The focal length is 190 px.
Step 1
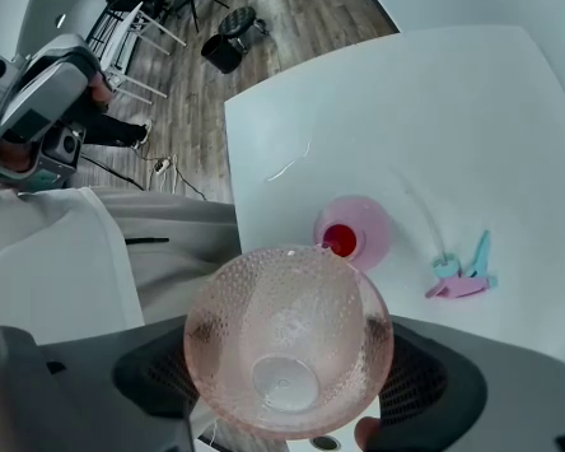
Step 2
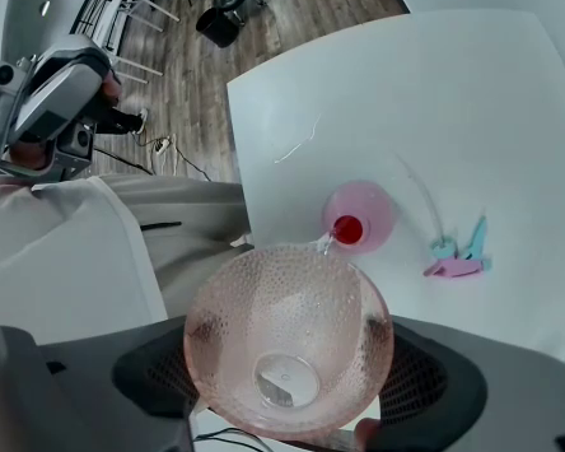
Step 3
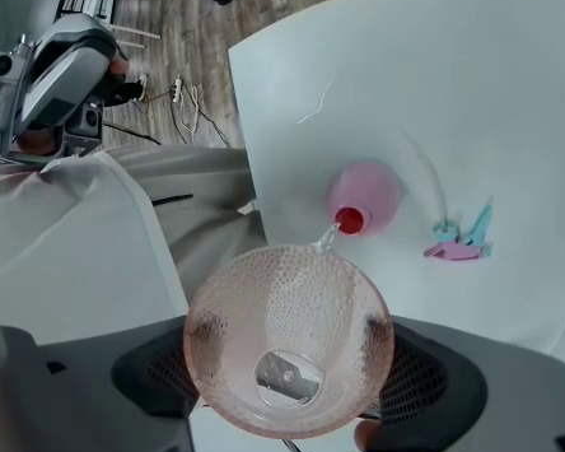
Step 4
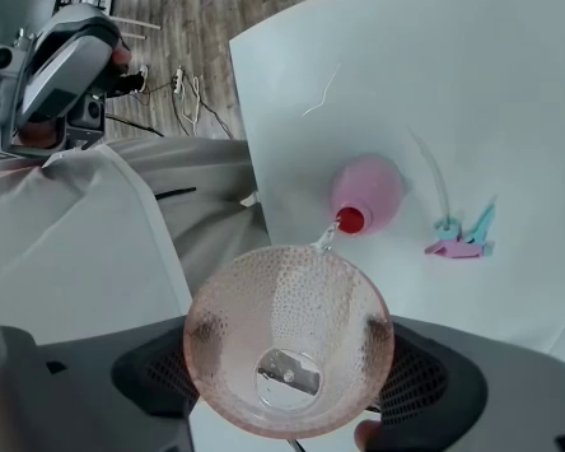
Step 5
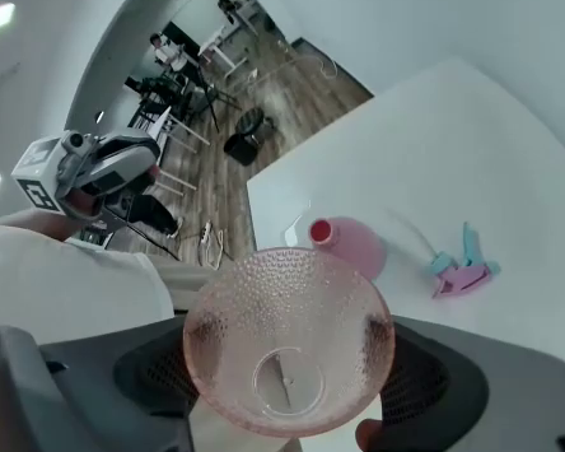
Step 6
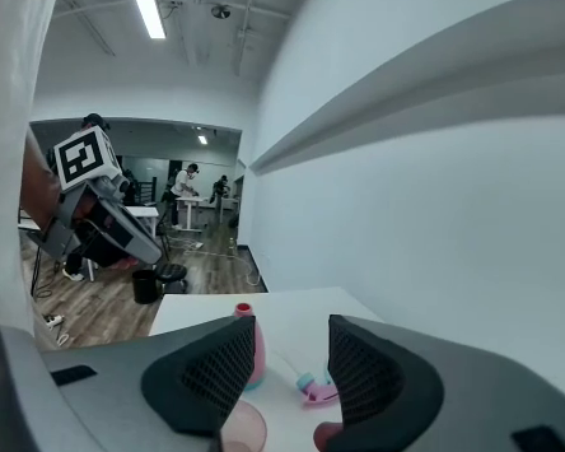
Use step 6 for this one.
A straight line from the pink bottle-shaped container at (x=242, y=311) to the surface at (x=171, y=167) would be five hundred thirty-eight centimetres long.
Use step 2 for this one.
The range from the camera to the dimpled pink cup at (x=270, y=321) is seven centimetres.
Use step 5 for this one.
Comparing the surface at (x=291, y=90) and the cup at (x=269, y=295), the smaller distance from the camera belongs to the cup at (x=269, y=295).
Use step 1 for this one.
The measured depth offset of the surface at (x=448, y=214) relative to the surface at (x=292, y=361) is thirteen centimetres.
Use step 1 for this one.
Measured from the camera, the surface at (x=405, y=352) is five centimetres away.
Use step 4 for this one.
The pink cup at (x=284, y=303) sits seven centimetres from the camera.
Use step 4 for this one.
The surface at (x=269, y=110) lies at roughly twenty-nine centimetres from the camera.
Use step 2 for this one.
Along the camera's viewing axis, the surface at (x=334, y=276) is seven centimetres out.
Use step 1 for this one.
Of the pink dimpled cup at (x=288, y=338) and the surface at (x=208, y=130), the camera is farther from the surface at (x=208, y=130).
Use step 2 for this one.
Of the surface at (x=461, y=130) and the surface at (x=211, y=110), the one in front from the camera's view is the surface at (x=461, y=130).
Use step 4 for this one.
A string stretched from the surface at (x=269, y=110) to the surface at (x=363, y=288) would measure thirty-one centimetres.
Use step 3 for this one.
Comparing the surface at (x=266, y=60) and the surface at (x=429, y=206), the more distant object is the surface at (x=266, y=60).
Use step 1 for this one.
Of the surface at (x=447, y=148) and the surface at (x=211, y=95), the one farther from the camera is the surface at (x=211, y=95).
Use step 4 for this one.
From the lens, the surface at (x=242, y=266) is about seven centimetres away.
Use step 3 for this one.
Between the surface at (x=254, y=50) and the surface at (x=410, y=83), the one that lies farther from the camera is the surface at (x=254, y=50).
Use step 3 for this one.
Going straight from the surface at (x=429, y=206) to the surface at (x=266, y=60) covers thirty-four centimetres.
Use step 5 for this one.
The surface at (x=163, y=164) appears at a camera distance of three hundred seventy centimetres.
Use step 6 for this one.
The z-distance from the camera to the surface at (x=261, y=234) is two hundred sixty centimetres.
